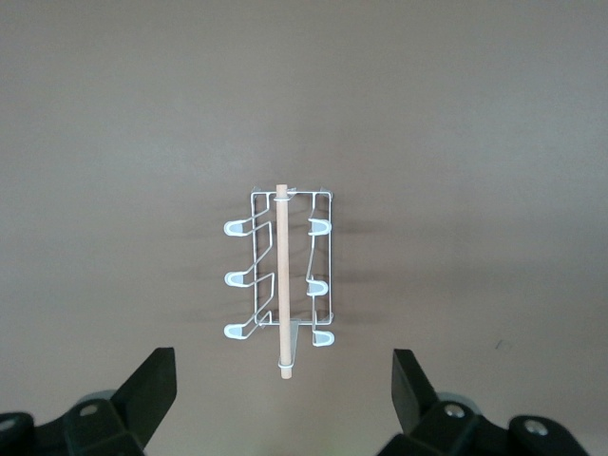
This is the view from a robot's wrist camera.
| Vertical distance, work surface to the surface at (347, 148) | 0.0 inches |
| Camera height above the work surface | 24.4 inches |
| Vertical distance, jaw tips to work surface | 18.4 inches |
